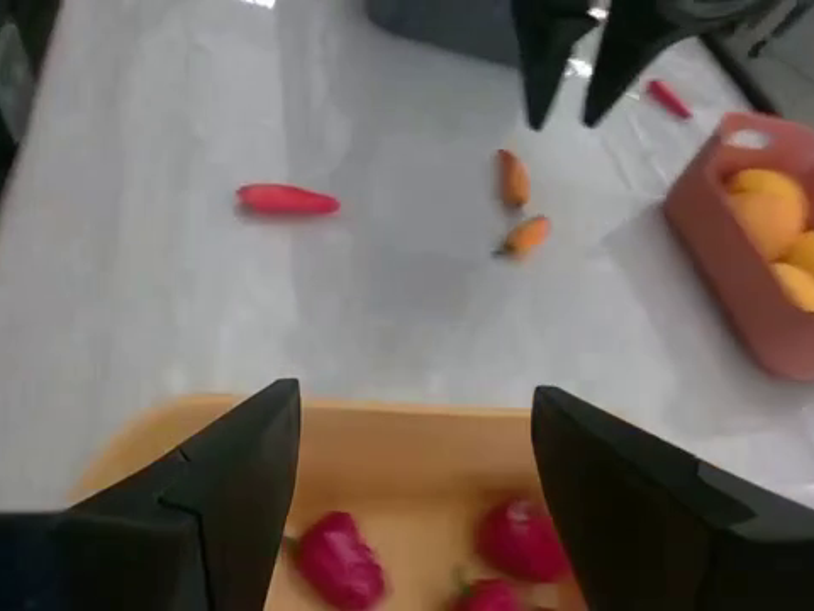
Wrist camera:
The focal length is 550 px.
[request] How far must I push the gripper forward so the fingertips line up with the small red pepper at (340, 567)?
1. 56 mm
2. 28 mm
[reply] 1. 56 mm
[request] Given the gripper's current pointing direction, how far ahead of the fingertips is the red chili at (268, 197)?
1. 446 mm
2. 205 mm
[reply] 2. 205 mm
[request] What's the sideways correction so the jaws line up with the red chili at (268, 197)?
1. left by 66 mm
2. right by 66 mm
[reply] 1. left by 66 mm
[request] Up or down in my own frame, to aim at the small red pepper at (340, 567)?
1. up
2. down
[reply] 2. down
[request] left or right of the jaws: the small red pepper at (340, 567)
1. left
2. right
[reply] 1. left
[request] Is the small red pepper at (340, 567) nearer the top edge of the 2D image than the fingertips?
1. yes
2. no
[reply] 2. no
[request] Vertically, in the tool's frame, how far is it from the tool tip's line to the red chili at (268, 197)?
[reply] up by 7 mm
